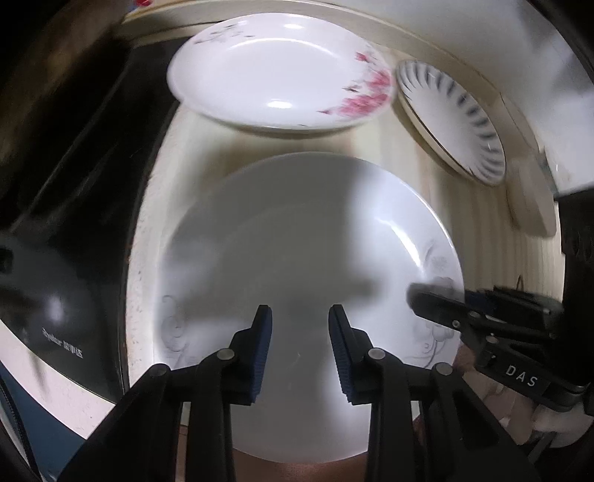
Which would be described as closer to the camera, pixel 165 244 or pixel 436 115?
pixel 165 244

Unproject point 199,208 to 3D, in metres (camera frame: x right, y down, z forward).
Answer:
(-0.062, -0.027, 0.128)

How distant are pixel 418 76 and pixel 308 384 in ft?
1.289

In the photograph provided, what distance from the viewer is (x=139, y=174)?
14.3cm

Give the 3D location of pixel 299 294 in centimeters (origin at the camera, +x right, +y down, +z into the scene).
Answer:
(0.0, 3.0, 15.8)

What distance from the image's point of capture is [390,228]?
0.544ft

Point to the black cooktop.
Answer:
(66, 222)

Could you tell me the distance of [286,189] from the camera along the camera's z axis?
0.153 m

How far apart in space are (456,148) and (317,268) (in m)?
0.228

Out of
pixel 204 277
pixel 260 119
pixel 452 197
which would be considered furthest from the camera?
pixel 452 197

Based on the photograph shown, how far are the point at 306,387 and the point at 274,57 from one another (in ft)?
1.054

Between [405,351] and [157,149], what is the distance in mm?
262

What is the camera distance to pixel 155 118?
0.493ft

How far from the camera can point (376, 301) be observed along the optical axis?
0.159m

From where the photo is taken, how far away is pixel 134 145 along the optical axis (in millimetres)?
144

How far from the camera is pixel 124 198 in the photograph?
0.138 metres

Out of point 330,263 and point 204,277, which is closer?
point 204,277

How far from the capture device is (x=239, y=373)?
72 mm
